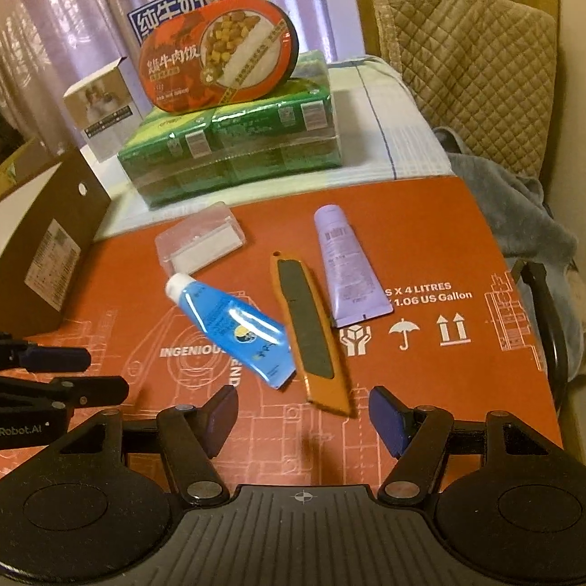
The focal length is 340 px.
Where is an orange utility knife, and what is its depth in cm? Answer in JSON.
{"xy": [308, 333], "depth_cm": 23.3}
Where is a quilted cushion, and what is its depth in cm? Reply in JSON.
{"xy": [470, 67], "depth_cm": 49.8}
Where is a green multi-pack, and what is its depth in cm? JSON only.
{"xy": [231, 135], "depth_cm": 32.7}
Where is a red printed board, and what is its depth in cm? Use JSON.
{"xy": [439, 234], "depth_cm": 28.5}
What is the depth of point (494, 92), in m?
0.531
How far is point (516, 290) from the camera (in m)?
0.235
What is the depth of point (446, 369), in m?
0.217
